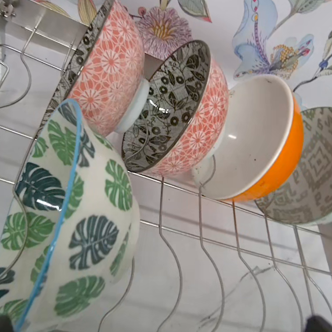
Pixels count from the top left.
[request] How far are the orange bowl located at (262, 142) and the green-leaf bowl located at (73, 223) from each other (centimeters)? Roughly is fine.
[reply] 18 centimeters
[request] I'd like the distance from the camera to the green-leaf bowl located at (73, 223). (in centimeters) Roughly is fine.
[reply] 11 centimeters
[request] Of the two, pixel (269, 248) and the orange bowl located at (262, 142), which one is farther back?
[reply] Pixel (269, 248)
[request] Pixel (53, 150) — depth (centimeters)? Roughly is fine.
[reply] 19 centimeters
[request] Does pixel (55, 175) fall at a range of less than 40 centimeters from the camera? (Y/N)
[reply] Y
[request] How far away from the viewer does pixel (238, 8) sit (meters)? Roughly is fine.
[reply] 0.38 meters
